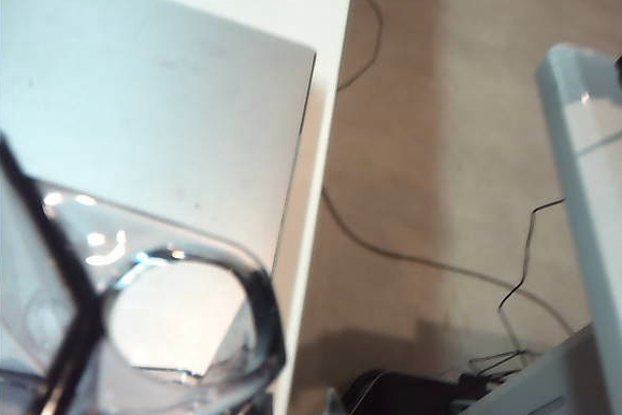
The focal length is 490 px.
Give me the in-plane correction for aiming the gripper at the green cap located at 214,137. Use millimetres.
There isn't a green cap in this view.

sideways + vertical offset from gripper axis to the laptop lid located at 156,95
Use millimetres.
77 millimeters to the left and 21 millimeters up

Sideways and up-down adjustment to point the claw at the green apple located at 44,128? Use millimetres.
There isn't a green apple in this view.

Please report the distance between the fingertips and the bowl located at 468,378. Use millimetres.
I can't find the bowl in this picture.

